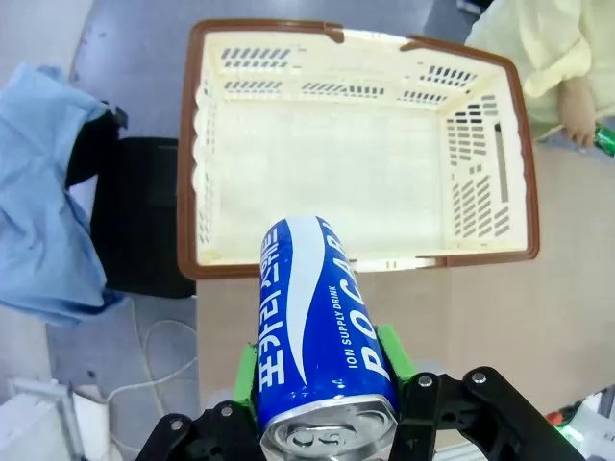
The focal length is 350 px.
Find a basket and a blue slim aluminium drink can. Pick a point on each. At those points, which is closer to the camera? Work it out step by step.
Basket: pixel (389, 136), depth ≈ 52.8 cm
Blue slim aluminium drink can: pixel (328, 398), depth ≈ 9.4 cm
Comparison: 9.4 < 52.8
Closer: blue slim aluminium drink can
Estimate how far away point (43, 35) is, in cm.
118.0
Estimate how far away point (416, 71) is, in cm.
39.9
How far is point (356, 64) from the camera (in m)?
0.39
